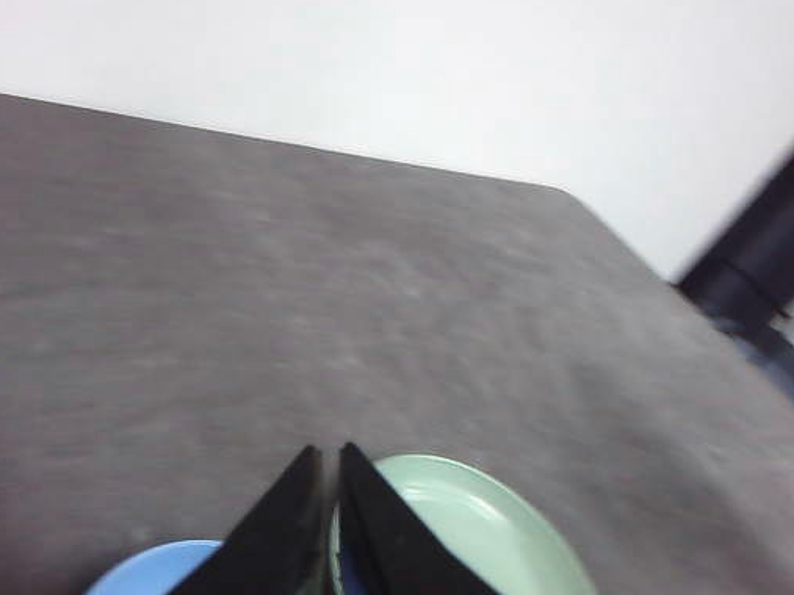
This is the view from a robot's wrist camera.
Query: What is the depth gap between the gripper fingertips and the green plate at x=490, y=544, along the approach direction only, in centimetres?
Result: about 31.6 cm
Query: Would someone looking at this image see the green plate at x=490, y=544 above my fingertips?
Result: no
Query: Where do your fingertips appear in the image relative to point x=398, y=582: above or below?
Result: above
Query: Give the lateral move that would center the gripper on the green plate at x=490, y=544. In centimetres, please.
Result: right: 11.4 cm
